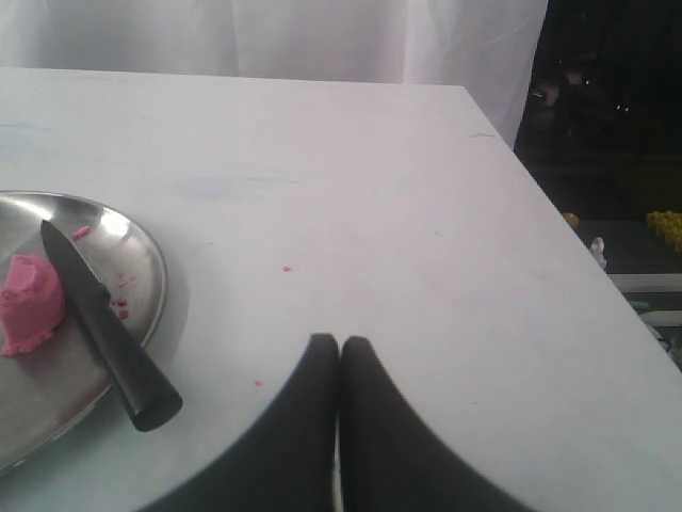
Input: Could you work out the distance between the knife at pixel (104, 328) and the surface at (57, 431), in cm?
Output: About 5.9 cm.
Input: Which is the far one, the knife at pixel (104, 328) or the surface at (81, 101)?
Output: The surface at (81, 101).
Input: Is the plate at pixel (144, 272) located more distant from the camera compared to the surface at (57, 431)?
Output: Yes.
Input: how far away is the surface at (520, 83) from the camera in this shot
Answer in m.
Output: About 0.768 m.
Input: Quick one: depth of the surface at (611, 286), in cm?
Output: About 40.0 cm.
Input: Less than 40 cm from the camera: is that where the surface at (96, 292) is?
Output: Yes.
